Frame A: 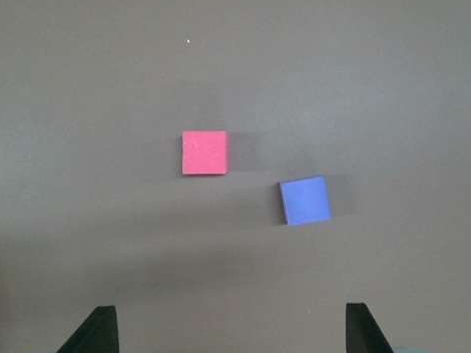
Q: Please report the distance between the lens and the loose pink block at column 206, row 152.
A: Roughly 535 mm.
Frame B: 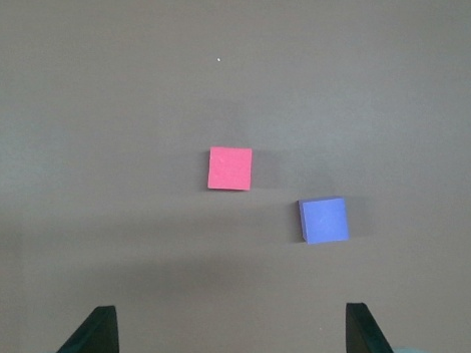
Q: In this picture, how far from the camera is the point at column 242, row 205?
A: 610 mm from the camera.
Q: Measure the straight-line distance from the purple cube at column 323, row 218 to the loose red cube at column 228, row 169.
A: That's roughly 150 mm.
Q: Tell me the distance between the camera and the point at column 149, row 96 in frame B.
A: The point at column 149, row 96 in frame B sits about 615 mm away.
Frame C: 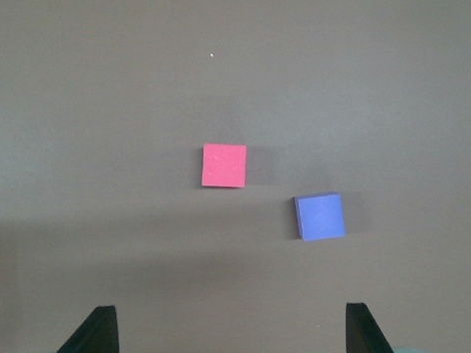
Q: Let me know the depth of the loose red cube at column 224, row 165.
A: 544 mm or so.
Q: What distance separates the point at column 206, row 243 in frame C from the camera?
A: About 608 mm from the camera.
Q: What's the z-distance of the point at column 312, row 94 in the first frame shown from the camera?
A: Close to 581 mm.
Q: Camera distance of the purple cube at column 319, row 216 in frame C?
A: It's about 539 mm away.
